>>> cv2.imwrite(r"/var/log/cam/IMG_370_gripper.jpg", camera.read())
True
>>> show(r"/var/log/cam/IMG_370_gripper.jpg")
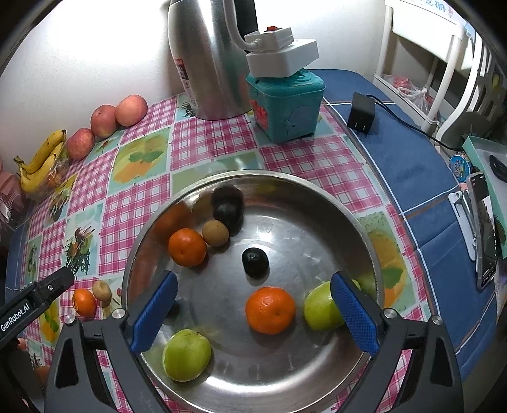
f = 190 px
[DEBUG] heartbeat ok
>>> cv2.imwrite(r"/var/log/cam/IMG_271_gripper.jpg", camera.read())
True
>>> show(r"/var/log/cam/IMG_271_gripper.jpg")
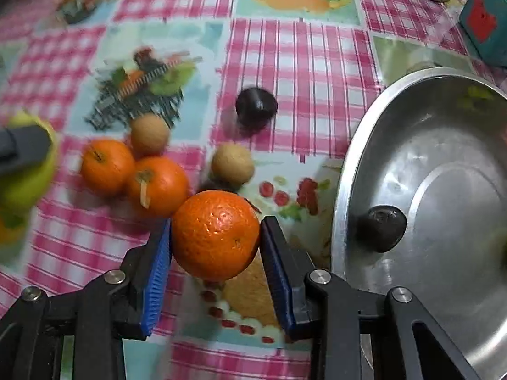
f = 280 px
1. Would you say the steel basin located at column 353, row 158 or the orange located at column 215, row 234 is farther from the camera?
Looks like the steel basin.
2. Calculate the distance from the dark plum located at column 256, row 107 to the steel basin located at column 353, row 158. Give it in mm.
Roughly 65 millimeters.
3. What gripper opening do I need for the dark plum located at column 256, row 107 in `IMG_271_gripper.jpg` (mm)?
I'd put it at 28 millimeters.
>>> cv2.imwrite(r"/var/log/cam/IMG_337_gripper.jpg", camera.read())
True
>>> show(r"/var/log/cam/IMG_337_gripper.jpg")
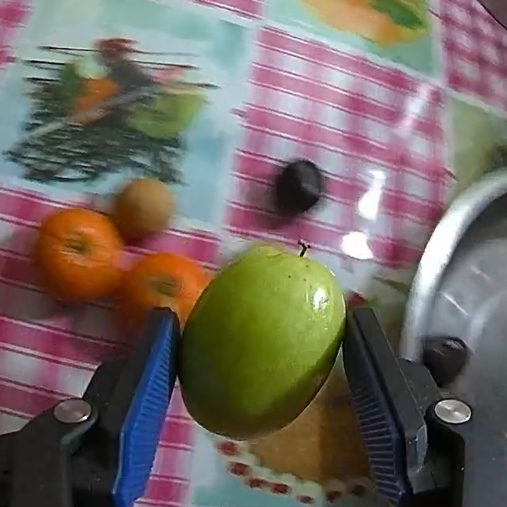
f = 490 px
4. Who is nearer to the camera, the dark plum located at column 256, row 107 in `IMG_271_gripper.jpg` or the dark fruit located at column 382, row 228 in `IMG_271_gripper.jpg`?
The dark fruit, by the look of it.
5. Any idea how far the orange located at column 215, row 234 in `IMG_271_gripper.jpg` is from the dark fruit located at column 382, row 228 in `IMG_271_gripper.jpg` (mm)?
Roughly 96 millimeters.
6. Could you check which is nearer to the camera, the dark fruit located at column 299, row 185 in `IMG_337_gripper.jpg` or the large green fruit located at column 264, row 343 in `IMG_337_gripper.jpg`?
That's the large green fruit.
